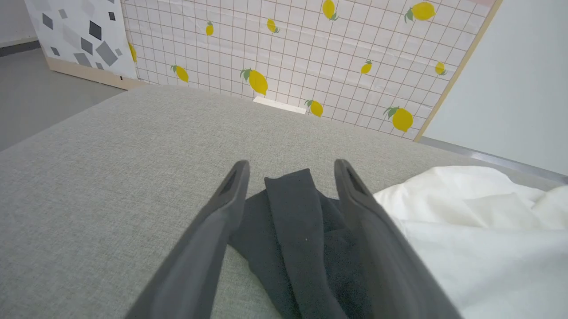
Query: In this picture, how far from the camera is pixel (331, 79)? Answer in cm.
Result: 83.5 centimeters.
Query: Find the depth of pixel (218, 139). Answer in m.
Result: Its depth is about 0.290 meters.
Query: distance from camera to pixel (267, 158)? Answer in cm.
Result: It's about 26.7 centimeters away.
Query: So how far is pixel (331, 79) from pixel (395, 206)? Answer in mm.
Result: It's about 704 millimeters.
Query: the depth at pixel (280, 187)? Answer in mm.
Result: Maybe 215 millimeters.
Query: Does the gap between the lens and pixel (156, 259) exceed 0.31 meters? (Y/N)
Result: N.
